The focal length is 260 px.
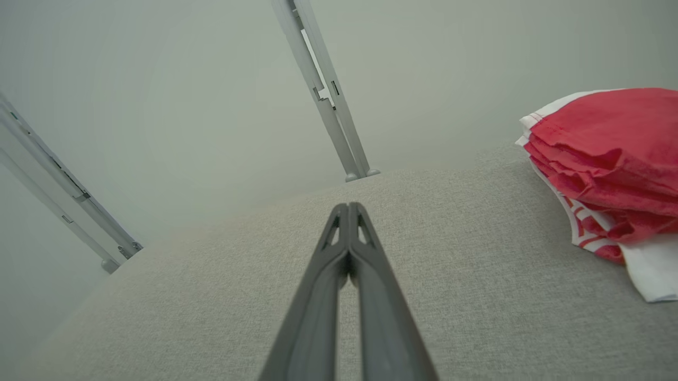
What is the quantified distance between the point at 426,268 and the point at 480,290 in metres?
0.05

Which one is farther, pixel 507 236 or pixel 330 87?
pixel 330 87

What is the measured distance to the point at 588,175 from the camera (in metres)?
0.16

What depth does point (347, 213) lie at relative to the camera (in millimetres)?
98

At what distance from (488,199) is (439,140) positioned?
452 millimetres

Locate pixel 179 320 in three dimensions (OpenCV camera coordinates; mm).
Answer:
(-192, 159, 310)

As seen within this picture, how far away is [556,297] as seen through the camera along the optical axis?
17.8 cm

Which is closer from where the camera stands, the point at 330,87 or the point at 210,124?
the point at 330,87

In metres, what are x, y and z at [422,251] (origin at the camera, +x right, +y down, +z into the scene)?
(0.083, 0.061, 0.256)

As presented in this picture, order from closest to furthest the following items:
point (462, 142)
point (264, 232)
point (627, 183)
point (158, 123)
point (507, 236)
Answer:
point (627, 183) < point (507, 236) < point (264, 232) < point (462, 142) < point (158, 123)

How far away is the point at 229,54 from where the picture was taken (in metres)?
0.67

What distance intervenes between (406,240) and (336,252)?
21.2 centimetres

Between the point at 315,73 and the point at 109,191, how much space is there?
0.94m

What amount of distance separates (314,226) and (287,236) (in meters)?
0.04

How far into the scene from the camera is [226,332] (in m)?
0.26

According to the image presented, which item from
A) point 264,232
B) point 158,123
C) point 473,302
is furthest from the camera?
point 158,123

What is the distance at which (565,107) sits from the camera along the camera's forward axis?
25.0 cm

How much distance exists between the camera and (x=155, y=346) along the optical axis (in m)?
0.29

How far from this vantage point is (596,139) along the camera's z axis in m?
0.19

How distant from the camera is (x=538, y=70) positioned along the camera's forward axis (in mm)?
579

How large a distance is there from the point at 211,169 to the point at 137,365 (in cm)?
67.4

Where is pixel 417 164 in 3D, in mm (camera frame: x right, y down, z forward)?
(129, -39, 423)

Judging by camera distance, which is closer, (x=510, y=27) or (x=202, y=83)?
(x=510, y=27)
